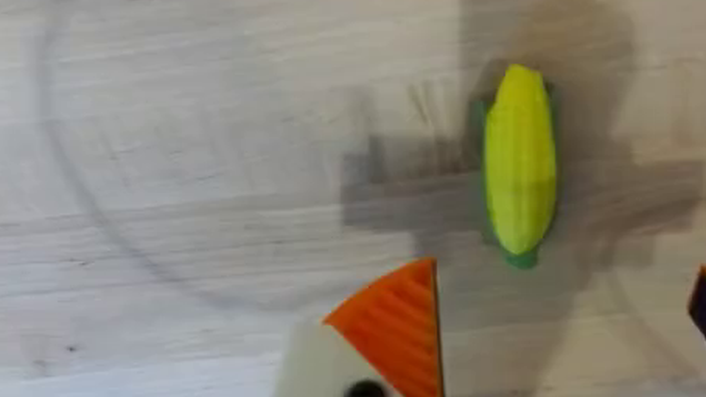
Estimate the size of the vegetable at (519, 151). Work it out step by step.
Physical size ≈ 9.3 cm
Endpoints: (519, 64), (519, 267)
Size in pixels = 267 − 64 = 203 px
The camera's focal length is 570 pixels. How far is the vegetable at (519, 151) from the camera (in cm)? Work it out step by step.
Depth = focal length × physical size / size in pixels = 570 × 9.3 / 203 = 26.1 cm
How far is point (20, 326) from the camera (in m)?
0.304
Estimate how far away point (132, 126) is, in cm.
26.4
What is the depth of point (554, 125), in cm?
27.5
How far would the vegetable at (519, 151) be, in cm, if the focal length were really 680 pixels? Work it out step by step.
Depth = focal length × physical size / size in pixels = 680 × 9.3 / 203 = 31.2 cm
